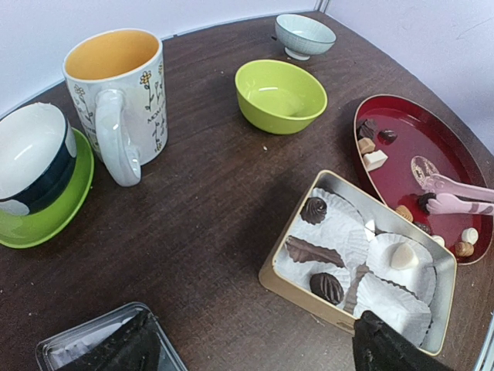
From the viewpoint of someone looking back toward the camera, is the flowered mug seen at (x=113, y=69) on their right or left?
Right.

In the camera view, which side of the flowered mug seen at (x=113, y=69), right or left, faces away from the gripper?
Left.

